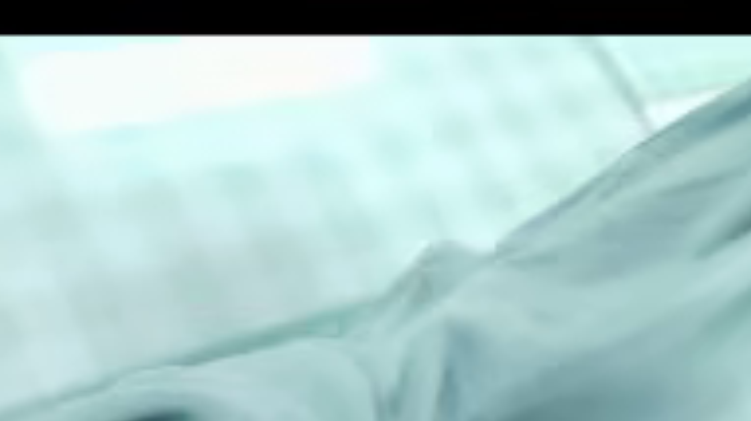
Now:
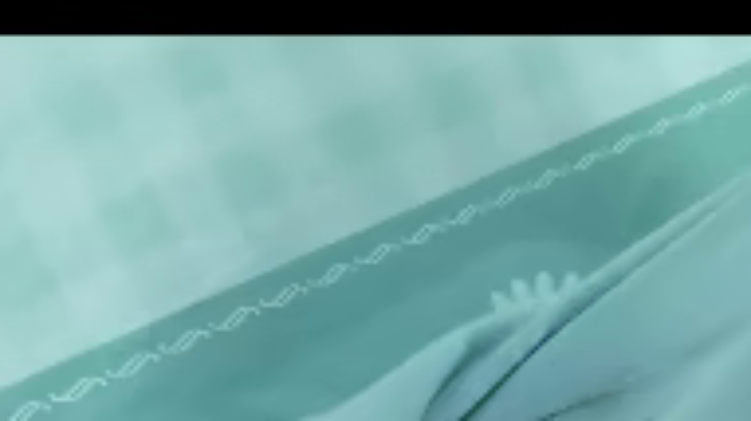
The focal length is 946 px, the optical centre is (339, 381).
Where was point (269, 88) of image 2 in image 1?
[85, 213]
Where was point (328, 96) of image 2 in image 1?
[138, 223]
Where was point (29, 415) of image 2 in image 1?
out of view
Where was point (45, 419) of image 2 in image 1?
out of view
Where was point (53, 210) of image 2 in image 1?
out of view
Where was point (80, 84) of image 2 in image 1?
out of view
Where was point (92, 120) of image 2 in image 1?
out of view
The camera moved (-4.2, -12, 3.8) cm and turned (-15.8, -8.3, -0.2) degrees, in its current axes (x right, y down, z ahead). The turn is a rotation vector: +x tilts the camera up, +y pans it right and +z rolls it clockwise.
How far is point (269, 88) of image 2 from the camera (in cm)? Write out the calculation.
Same point in image 1: (85, 213)
Lens distortion: small
Without the rotation = (85, 213) rotated by (15.8, 8.3, 0.2) degrees = (213, -69)
Shift in y = -69 - 88 = -157 px
Pixels from centre = -69 - 381 = -450 px
Depth = (focal length * move down - pixels from centre * move ahead) / shift = (946 * (-12) - (-450) * 3.8) / (-157) = (-11352 - (-1710)) / (-157) = -9642 / (-157) = 61.4 cm
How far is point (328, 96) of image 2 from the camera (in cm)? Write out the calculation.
Same point in image 1: (138, 223)
Lens distortion: small
Without the rotation = (138, 223) rotated by (15.8, 8.3, 0.2) degrees = (268, -60)
Shift in y = -60 - 96 = -156 px
Pixels from centre = -60 - 381 = -441 px
Depth = (focal length * move down - pixels from centre * move ahead) / shift = (946 * (-12) - (-441) * 3.8) / (-156) = (-11352 - (-1675.8)) / (-156) = -9676.2 / (-156) = 62.0 cm
